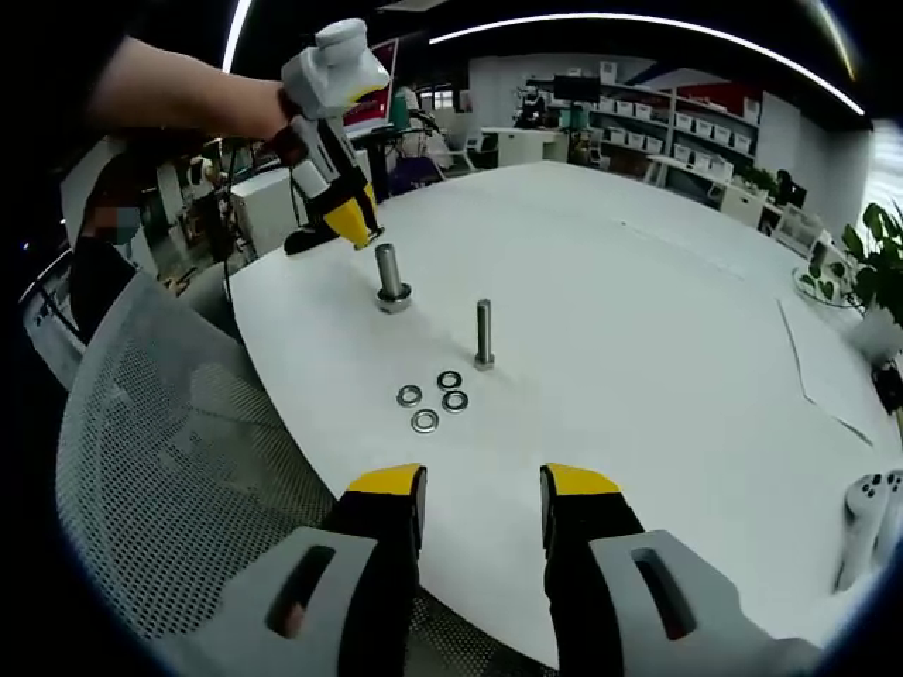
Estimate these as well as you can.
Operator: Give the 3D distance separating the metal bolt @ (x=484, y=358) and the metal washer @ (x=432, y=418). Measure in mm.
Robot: 62 millimetres.
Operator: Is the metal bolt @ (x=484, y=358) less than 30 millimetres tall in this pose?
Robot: No.
